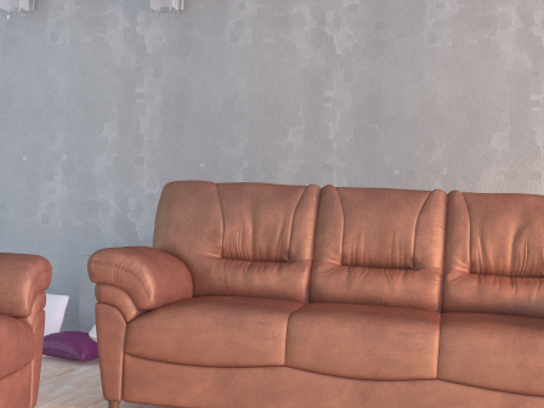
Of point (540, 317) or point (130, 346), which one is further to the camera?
point (540, 317)

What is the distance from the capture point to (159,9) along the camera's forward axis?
19.5 ft

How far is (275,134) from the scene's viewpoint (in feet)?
19.3

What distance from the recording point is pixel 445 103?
575 centimetres

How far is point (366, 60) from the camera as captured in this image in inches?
229

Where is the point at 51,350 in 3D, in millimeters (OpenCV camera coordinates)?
(-1143, 761, 5499)

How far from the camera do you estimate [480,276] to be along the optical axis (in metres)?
4.67

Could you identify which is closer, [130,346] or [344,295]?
[130,346]

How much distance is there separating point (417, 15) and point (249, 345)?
94.9 inches

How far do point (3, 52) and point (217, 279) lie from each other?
227 centimetres

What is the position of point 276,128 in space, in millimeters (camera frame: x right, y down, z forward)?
(19, -411, 5888)

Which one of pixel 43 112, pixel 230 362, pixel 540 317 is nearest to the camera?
pixel 230 362

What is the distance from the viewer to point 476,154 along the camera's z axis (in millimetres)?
5723

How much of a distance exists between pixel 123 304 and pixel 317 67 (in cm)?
217

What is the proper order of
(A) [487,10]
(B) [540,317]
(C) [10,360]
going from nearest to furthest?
1. (C) [10,360]
2. (B) [540,317]
3. (A) [487,10]

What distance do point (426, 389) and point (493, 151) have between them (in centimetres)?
202

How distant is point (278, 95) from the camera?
5889 millimetres

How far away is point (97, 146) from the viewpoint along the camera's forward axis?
6.05 m

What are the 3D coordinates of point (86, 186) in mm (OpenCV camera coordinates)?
(-1051, -101, 6054)

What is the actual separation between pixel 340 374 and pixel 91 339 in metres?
1.91

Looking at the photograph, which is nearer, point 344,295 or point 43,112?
point 344,295

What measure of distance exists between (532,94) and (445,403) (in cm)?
222

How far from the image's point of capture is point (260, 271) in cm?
474
